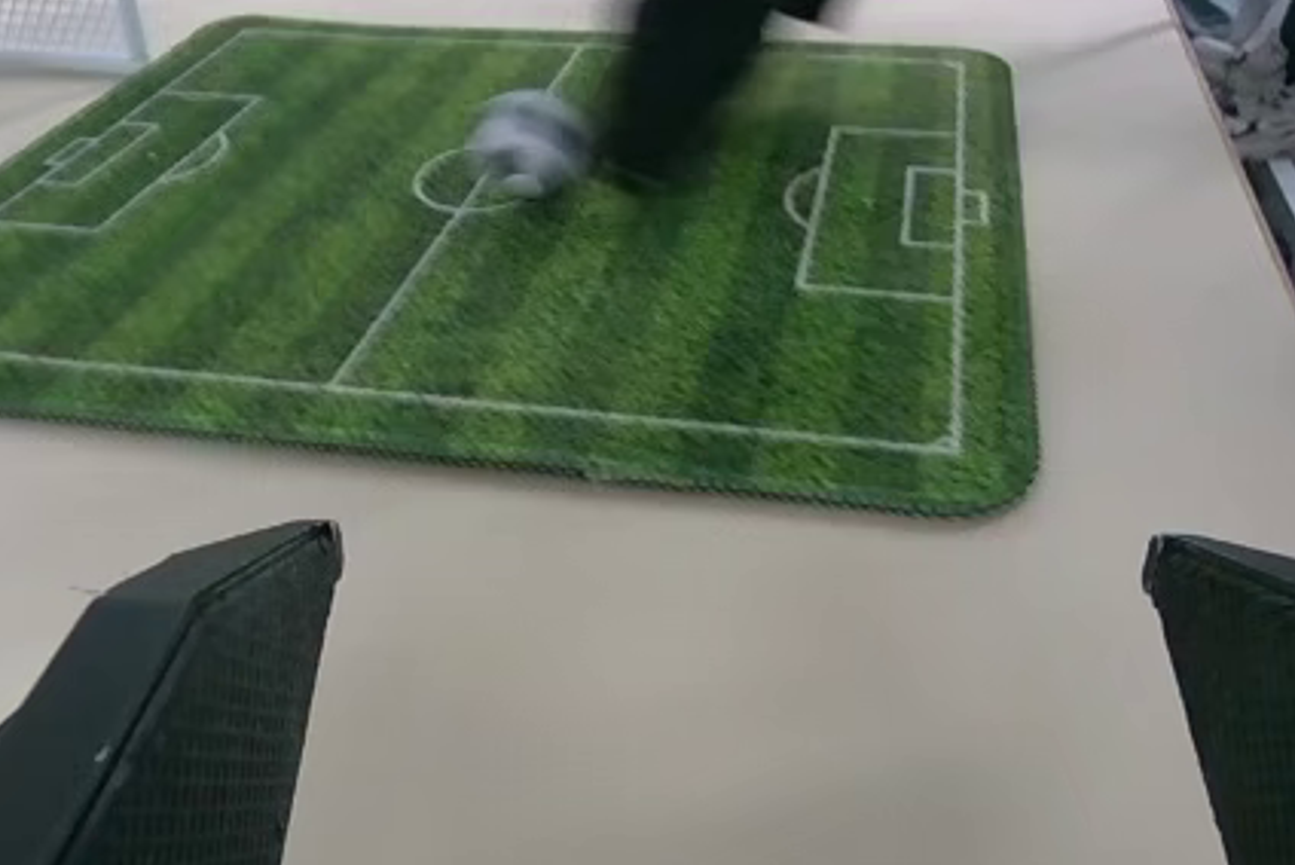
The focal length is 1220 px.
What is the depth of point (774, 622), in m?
0.160
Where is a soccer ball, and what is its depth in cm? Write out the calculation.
Pixel: (532, 142)
Endpoints: (491, 103), (569, 181)
Size in pixels = sqrt((569 - 491)^2 + (181 - 103)^2) = 110 px
Physical size: about 2.5 cm
Distance from the camera = focal length * physical size / size in pixels = 1220 * 2.5 / 110 = 27.7 cm
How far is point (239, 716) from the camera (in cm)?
8.1
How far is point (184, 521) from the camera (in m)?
0.183
